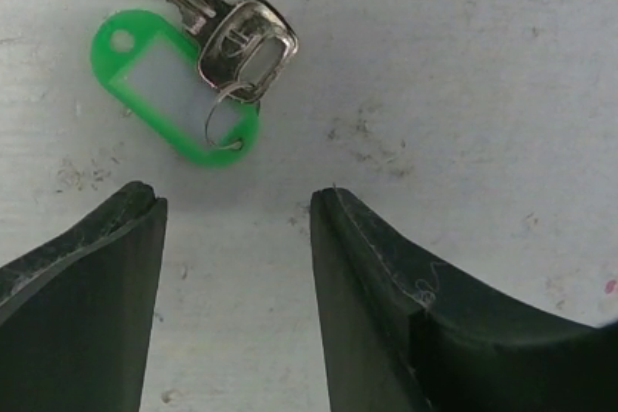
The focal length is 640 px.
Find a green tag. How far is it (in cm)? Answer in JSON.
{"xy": [144, 53], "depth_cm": 15.8}
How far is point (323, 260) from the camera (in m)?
0.12
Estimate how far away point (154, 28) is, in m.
0.16
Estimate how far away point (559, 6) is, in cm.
17.2
